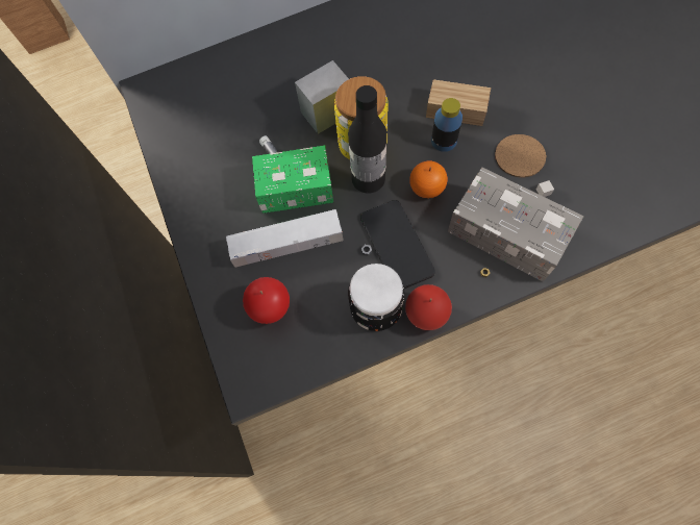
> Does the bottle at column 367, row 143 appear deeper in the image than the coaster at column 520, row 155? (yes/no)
no
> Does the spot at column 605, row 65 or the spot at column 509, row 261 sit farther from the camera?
the spot at column 605, row 65
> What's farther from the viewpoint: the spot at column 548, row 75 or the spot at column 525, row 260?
the spot at column 548, row 75
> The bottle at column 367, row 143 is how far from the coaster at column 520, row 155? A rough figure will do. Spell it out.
three hundred ten millimetres
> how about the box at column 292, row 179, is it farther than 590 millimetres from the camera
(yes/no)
yes
